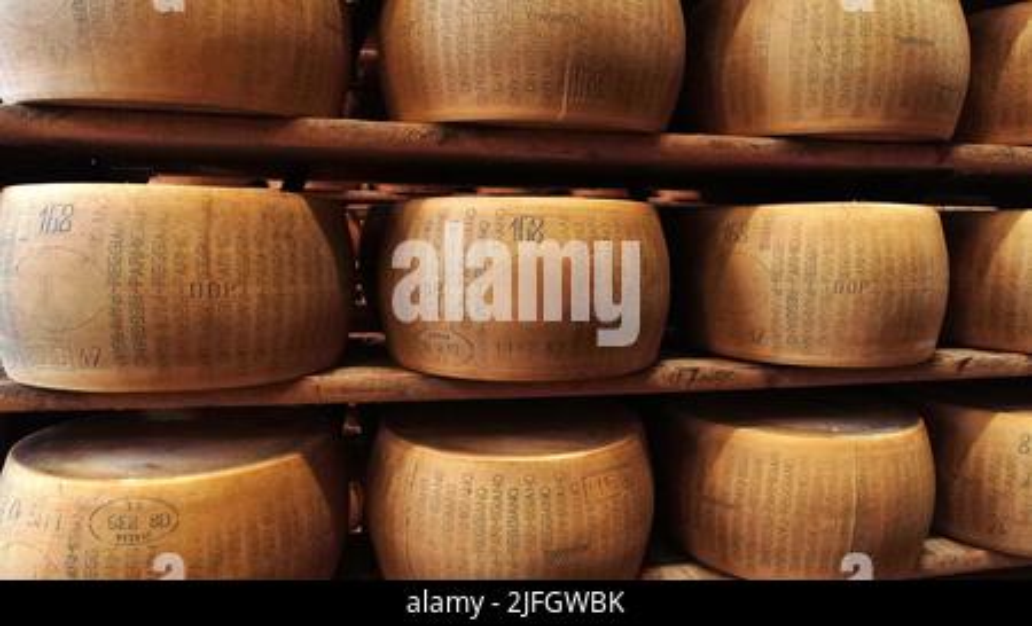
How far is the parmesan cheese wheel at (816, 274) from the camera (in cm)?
94.4
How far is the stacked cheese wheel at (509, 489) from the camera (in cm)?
89.8
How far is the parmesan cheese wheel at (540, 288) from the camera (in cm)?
87.4
